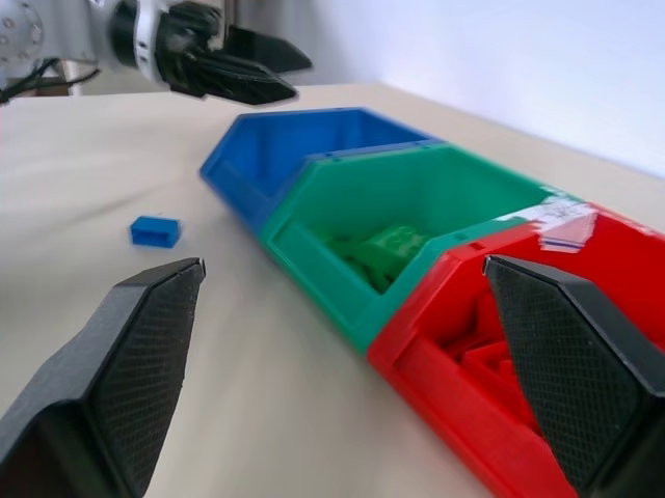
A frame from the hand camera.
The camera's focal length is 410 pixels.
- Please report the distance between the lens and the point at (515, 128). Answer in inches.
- Approx. 27.6 inches.
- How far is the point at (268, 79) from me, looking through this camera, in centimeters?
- Approx. 27.3 centimeters.
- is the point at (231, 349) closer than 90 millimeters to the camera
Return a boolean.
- False
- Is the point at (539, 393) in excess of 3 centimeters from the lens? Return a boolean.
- True
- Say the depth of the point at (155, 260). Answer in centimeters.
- Approx. 29.0 centimeters.
